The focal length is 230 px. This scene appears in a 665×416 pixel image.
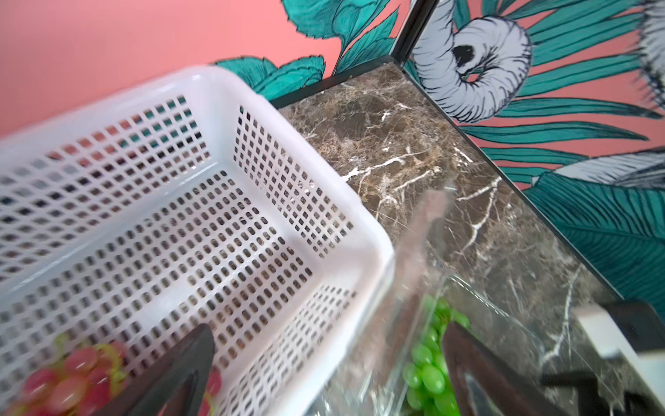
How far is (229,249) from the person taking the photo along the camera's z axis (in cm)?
27.0

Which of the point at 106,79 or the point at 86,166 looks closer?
the point at 86,166

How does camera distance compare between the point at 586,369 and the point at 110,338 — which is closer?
the point at 110,338

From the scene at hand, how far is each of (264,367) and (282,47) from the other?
0.378 meters

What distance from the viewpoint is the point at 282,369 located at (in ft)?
0.600

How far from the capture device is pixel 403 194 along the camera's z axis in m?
0.364

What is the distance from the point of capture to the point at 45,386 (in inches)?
6.56

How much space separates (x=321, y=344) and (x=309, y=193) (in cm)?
11.8

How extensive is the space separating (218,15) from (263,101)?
13.1 cm

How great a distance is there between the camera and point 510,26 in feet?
1.266

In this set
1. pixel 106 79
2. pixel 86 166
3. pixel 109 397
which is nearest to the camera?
pixel 109 397

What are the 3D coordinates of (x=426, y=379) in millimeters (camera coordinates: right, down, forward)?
(87, 149, 225)

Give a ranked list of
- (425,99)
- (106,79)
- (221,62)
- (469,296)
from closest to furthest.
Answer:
(106,79)
(221,62)
(469,296)
(425,99)

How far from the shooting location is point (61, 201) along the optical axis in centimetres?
20.6

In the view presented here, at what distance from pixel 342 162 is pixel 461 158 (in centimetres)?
22.5

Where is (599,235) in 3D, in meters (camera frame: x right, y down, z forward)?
(0.473, 0.046, 0.432)

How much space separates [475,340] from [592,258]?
0.582 meters

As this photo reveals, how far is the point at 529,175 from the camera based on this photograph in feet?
1.541

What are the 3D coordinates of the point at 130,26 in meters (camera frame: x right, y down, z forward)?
(-0.198, -0.167, 0.220)

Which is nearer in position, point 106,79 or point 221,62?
point 106,79

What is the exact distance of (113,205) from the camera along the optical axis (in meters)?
0.237

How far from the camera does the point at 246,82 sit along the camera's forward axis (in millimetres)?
347

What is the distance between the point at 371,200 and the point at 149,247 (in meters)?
0.276
